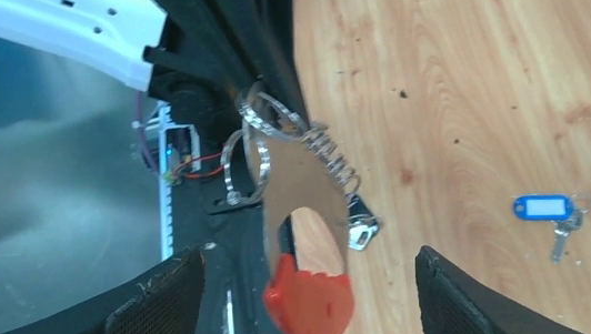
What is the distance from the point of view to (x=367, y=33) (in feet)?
1.704

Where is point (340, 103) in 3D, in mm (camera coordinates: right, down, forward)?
(47, -64, 494)

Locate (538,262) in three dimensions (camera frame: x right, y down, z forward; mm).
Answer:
(204, 80, 383)

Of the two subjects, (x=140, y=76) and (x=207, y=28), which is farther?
(x=140, y=76)

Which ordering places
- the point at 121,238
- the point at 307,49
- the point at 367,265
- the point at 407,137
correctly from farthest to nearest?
the point at 307,49, the point at 121,238, the point at 407,137, the point at 367,265

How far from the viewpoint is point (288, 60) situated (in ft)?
0.576

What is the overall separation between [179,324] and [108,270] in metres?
0.401

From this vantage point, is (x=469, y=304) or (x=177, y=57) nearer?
(x=469, y=304)

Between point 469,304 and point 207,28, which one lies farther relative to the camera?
point 207,28

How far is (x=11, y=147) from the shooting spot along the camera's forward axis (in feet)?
1.925

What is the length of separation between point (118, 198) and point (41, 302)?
0.419ft

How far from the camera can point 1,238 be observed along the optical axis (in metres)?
0.538

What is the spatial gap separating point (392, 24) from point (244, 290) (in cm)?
31.5

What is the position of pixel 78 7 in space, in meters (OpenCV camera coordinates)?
(-0.159, -0.118, 0.370)

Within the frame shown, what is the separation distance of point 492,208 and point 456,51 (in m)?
0.169

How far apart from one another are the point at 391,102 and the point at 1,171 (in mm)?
453

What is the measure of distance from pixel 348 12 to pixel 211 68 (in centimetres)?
21.4

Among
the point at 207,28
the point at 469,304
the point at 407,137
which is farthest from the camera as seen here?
the point at 407,137

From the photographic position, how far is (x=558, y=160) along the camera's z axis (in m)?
0.412

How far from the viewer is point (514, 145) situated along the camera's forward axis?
16.82 inches

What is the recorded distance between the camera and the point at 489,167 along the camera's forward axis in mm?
426

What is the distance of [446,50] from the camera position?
19.11 inches

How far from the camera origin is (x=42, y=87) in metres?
0.612
